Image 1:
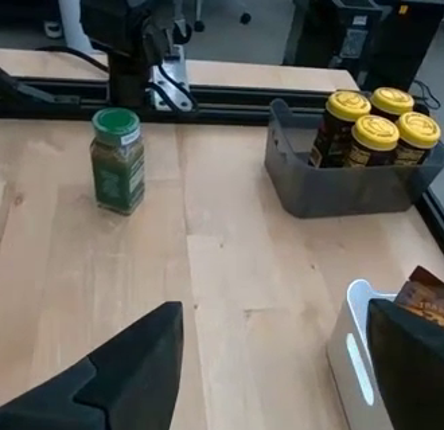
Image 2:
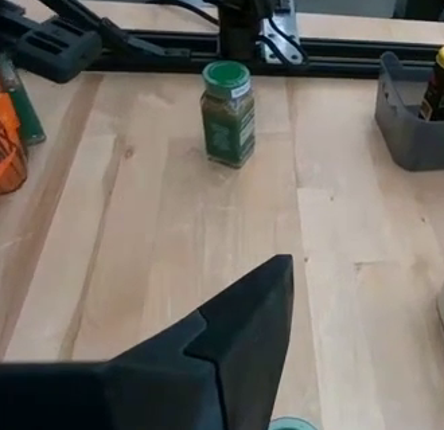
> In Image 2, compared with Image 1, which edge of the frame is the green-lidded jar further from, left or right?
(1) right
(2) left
(2)
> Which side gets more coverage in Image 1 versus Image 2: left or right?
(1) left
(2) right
(2)
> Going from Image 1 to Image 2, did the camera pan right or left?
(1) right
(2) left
(2)
